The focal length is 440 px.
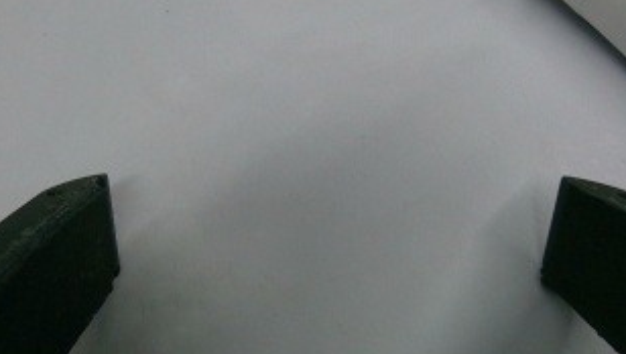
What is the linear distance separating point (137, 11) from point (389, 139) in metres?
0.082

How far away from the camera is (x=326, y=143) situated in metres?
0.110

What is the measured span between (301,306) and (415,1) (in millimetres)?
93

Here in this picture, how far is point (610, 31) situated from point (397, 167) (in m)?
0.070

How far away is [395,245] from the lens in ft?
0.329

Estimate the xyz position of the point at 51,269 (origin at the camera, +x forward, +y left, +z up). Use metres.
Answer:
(0.063, 0.038, -0.014)

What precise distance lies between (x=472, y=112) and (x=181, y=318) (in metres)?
0.086

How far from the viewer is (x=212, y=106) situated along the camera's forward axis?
0.371 feet

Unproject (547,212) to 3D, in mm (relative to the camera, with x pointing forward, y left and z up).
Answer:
(105, -54, -8)

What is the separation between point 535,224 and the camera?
0.104 m

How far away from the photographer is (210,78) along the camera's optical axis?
0.116 metres

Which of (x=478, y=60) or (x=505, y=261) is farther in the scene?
(x=478, y=60)

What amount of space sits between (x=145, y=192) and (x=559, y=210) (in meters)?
0.087

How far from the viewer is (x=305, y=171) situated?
107 millimetres

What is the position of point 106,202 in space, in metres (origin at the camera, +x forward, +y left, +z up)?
(0.079, 0.038, -0.005)

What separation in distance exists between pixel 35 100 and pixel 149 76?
30 mm

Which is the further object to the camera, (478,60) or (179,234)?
(478,60)

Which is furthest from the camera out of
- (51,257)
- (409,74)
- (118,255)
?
(409,74)

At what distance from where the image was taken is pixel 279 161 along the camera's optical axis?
10.7 centimetres

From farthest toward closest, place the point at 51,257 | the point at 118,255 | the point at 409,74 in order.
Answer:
the point at 409,74, the point at 118,255, the point at 51,257

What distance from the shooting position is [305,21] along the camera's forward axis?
126 mm

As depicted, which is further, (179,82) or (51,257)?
(179,82)

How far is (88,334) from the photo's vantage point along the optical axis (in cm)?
9.0
